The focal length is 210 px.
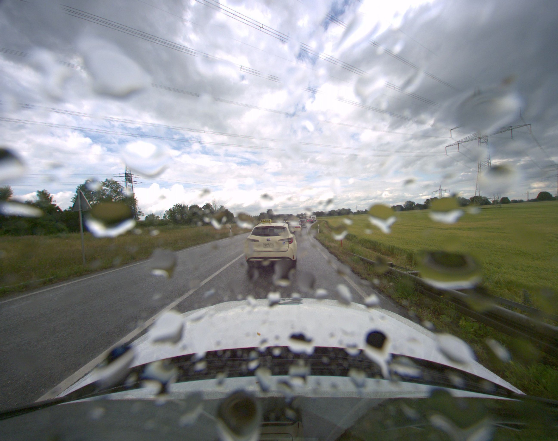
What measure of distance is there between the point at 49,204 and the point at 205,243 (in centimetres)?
4353

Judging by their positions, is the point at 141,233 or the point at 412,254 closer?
the point at 412,254

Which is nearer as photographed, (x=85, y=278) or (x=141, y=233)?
(x=85, y=278)

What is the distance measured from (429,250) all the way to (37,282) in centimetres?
1564

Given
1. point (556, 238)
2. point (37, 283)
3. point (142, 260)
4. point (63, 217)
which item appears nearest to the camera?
point (37, 283)

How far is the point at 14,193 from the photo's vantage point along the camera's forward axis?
34967 millimetres

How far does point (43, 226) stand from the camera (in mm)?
31053

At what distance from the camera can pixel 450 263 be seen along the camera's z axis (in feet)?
27.6

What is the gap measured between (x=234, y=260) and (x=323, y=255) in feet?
12.0

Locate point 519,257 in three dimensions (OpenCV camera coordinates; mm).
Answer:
(10686, 1705, 9443)

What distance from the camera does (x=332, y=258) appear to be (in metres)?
8.08

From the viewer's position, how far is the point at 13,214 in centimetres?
3376

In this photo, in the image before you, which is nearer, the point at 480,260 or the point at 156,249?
the point at 480,260

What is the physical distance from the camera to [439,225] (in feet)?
100

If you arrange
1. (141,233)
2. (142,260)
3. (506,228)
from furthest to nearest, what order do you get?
1. (141,233)
2. (506,228)
3. (142,260)

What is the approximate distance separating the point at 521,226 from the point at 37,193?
72.1 m

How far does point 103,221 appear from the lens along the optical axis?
4837 cm

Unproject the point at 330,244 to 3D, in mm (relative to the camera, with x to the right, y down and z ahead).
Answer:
(2748, 1428, 12144)

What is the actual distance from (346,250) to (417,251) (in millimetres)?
4442

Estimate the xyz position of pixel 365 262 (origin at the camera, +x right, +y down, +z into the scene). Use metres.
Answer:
(2.59, 1.34, 6.59)

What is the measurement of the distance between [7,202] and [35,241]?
80.8 ft

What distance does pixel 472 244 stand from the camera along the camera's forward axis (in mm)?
13362

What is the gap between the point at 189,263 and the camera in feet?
25.7
